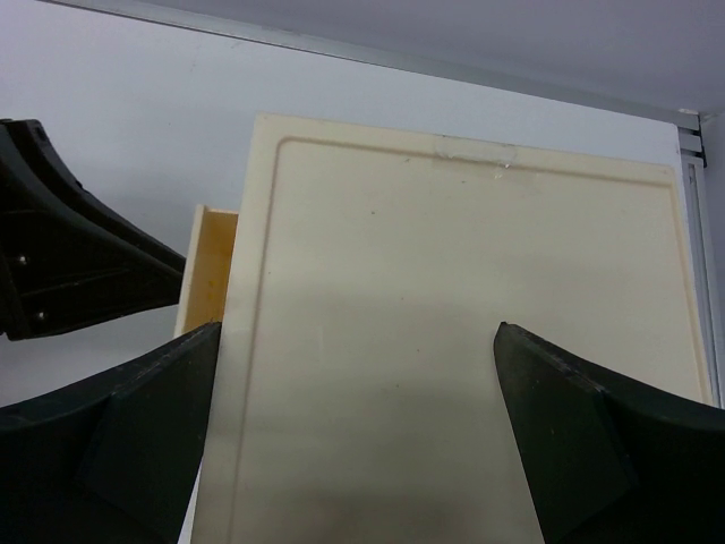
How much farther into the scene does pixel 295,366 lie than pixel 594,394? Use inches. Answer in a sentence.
The extra depth of pixel 295,366 over pixel 594,394 is 2.2in.
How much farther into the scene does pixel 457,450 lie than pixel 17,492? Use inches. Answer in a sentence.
The extra depth of pixel 457,450 over pixel 17,492 is 3.0in.
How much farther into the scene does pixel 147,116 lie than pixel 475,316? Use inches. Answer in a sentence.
The extra depth of pixel 147,116 over pixel 475,316 is 10.6in.
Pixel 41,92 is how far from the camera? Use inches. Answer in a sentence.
From the lens, pixel 41,92 is about 16.1in away.
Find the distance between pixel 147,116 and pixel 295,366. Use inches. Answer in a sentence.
The segment joining pixel 147,116 and pixel 295,366 has a length of 14.6in.
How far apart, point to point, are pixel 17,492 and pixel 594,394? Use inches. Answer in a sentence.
In the real scene, pixel 17,492 and pixel 594,394 are separated by 3.8in, point to point.
